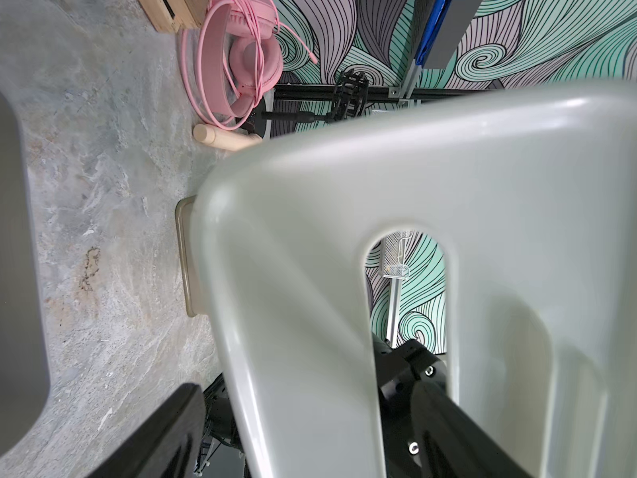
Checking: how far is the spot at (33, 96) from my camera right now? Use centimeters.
20.4 cm
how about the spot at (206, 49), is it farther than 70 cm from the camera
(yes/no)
no
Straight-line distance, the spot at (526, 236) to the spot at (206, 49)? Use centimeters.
45.3 cm
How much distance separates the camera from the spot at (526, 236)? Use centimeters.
7.9 cm
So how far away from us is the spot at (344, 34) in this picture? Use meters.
0.625 m
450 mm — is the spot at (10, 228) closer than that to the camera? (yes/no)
yes
